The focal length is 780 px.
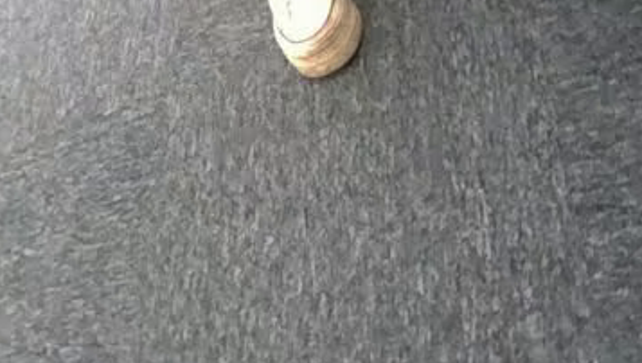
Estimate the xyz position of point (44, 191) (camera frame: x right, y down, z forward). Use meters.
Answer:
(-0.436, 0.020, 1.182)

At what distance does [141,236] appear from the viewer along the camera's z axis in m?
0.995

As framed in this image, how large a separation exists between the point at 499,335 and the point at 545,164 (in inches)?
5.98

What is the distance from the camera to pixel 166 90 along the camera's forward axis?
1.090 metres

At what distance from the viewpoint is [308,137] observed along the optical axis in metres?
0.895

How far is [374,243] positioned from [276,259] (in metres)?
0.120

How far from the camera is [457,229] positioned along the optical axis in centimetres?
74.6

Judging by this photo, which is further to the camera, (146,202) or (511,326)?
(146,202)

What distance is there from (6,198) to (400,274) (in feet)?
2.495

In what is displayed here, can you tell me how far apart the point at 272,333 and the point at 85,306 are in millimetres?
321

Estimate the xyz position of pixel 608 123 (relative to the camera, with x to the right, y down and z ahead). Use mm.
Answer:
(235, -51, 706)

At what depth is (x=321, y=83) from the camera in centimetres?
92.0

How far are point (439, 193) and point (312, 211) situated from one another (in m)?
0.145

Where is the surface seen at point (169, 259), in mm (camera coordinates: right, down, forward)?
(-185, 96, 949)

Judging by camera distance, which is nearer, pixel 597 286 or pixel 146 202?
pixel 597 286

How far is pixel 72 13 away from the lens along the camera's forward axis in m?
1.364

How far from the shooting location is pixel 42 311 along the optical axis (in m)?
1.055

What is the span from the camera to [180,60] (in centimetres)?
110.0

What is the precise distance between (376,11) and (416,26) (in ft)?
0.209

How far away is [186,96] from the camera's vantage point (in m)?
1.058

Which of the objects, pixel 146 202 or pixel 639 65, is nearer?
pixel 639 65
